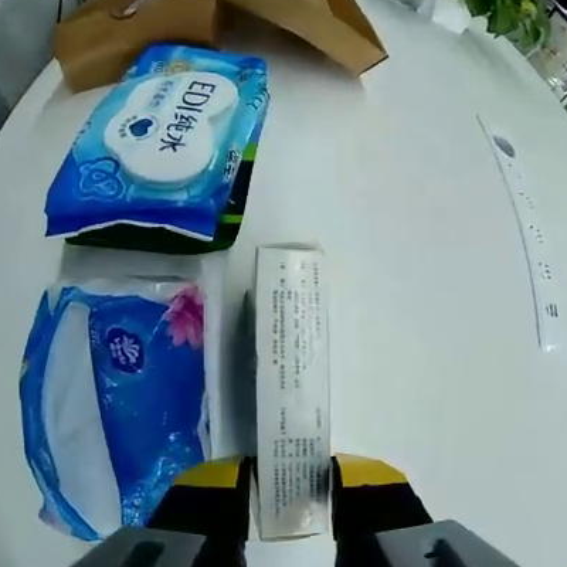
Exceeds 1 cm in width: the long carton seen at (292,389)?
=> Yes
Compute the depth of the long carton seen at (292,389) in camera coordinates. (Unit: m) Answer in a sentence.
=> Relative to the camera, the long carton seen at (292,389) sits at a depth of 0.106 m.
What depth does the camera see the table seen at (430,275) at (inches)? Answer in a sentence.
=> Seen from the camera, the table seen at (430,275) lies at a depth of 7.6 in.
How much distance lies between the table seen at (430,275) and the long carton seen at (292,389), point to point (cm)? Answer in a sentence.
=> The vector from the table seen at (430,275) to the long carton seen at (292,389) has a length of 14.5 cm.
